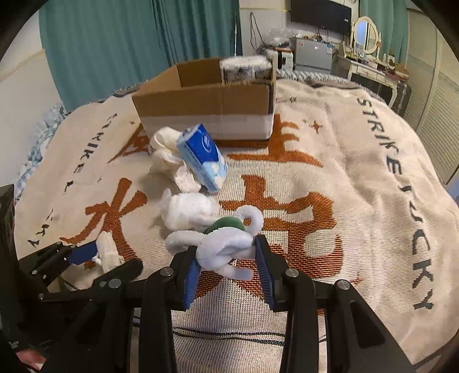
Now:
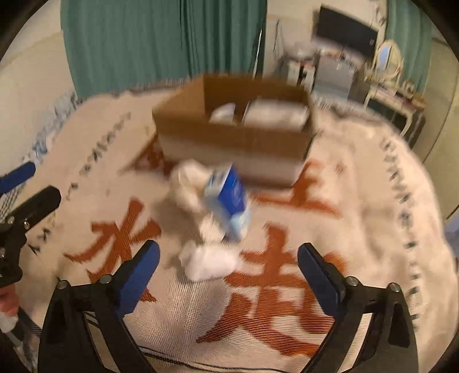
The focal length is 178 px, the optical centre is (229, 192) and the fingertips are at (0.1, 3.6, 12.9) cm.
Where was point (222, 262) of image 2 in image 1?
[198, 206]
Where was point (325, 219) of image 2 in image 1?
[304, 167]
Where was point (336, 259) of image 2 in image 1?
[320, 200]
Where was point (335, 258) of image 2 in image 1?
[318, 199]
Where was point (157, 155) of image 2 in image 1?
[142, 139]
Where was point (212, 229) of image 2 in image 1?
[187, 179]
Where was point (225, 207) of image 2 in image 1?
[194, 154]
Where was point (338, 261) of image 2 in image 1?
[321, 201]
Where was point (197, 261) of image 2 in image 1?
[173, 207]
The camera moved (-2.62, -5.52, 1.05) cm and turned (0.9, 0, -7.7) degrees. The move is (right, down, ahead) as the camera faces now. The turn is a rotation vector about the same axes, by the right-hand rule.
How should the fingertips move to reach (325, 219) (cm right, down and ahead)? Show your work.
Match in image 1: (304, 167)
Lens distortion: too large to triangulate
Depth by eye ≈ 22.1 cm
Right of the camera ≈ 13.6 cm
Down from the camera ≈ 3.8 cm
From the fingertips = (right, down, depth) − fingertips = (13.6, 3.8, 22.1) − (0.1, 3.6, 12.9) = (13.5, 0.2, 9.2) cm
Between the fingers? no
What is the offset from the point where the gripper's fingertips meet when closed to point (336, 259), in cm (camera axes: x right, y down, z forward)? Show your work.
Match in image 1: (320, 200)
Lens distortion: too large to triangulate
Depth by eye ≈ 16.9 cm
Right of the camera ≈ 12.6 cm
Down from the camera ≈ 7.8 cm
From the fingertips = (right, down, depth) − fingertips = (12.6, 7.8, 16.9) − (0.1, 3.6, 12.9) = (12.5, 4.2, 4.0) cm
Between the fingers? no
